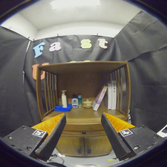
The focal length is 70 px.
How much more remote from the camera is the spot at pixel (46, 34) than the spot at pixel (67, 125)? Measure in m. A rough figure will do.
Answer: 0.67
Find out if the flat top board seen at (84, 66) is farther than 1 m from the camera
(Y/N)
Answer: N
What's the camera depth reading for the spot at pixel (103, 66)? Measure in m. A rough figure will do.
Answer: 0.49
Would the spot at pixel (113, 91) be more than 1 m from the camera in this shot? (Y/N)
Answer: N
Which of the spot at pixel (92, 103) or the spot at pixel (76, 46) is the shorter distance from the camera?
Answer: spot at pixel (92, 103)
